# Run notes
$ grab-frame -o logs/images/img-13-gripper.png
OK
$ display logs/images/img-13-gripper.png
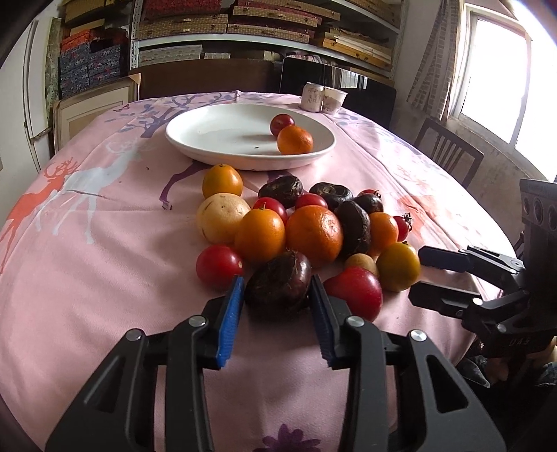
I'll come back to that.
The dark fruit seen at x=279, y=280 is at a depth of 11 centimetres.
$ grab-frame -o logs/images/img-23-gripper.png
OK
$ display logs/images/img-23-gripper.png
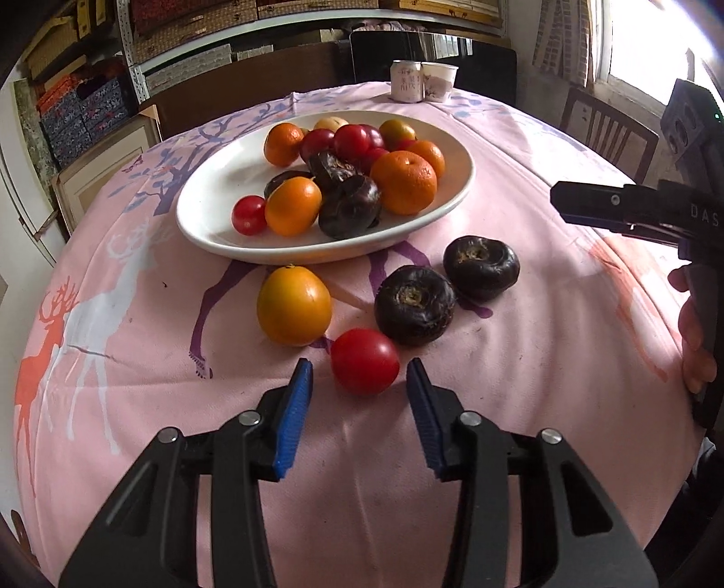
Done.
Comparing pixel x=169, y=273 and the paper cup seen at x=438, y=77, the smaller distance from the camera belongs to pixel x=169, y=273.
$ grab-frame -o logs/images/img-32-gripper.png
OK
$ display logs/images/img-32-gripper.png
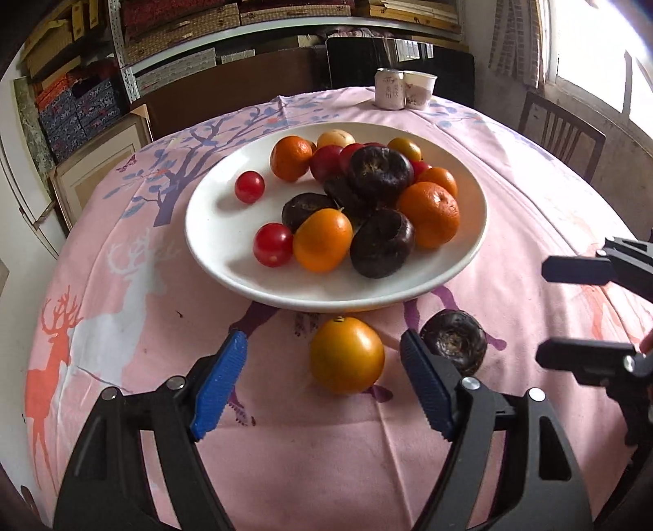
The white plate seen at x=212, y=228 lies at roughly 19 centimetres from the camera.
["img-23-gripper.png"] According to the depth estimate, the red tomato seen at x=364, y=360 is 11 centimetres from the camera.
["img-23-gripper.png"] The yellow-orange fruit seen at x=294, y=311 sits 12 centimetres from the camera.
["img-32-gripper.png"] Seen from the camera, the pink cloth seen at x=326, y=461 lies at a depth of 10 centimetres.
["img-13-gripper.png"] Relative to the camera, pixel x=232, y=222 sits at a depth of 15 centimetres.
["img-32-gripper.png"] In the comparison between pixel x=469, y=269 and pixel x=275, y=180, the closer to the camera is pixel x=469, y=269.
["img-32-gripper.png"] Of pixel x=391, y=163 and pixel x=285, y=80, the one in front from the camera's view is pixel x=391, y=163.
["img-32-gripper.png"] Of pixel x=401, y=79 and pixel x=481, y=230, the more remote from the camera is pixel x=401, y=79.
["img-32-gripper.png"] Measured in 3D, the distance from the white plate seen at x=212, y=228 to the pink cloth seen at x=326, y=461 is 18 centimetres.
